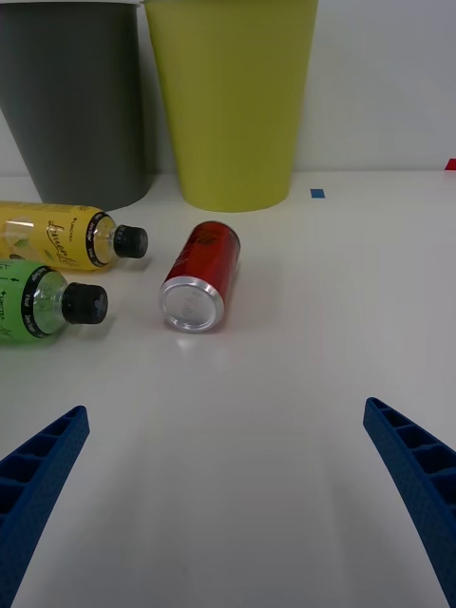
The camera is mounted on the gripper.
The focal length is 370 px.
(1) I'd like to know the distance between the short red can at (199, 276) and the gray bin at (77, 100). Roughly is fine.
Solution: roughly 0.30m
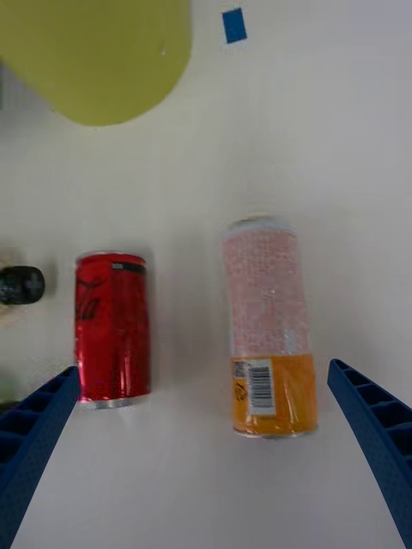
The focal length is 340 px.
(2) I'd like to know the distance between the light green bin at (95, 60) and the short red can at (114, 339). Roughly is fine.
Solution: roughly 0.21m
